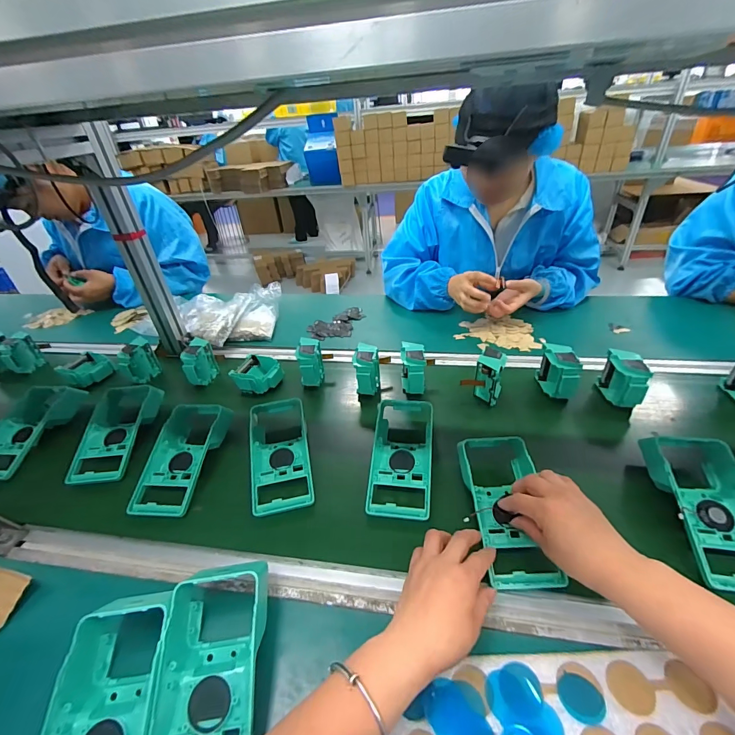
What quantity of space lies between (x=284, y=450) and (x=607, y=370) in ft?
1.834

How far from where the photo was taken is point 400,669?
0.889 feet

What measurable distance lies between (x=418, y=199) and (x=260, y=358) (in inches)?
23.01

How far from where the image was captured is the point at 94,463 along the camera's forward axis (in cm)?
57.7

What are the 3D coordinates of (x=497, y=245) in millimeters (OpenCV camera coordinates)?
(329, -307, 924)

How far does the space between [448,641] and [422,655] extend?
25 mm

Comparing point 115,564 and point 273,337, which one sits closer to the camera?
point 115,564

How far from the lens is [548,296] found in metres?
0.873

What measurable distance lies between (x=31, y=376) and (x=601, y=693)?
119.5 centimetres

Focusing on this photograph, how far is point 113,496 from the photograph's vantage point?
52.1 centimetres

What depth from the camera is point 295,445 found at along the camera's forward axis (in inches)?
21.66

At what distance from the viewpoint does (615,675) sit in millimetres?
314

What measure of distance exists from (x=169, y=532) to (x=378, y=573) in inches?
11.02

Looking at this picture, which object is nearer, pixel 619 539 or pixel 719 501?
pixel 619 539

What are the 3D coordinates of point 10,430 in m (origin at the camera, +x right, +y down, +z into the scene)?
(-0.627, 0.110, 0.641)

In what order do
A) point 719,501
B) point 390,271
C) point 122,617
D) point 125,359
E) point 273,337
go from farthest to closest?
point 390,271
point 273,337
point 125,359
point 719,501
point 122,617

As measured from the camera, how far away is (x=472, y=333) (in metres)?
0.817

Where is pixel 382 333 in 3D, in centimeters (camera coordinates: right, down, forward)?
(3.6, -8.1, 85.7)

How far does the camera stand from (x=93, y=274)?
3.690 ft

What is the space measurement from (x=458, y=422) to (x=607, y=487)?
0.716 ft

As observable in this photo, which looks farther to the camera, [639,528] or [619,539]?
[639,528]

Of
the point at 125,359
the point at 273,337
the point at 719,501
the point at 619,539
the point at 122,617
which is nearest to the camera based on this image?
the point at 619,539

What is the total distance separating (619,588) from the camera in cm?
31.1
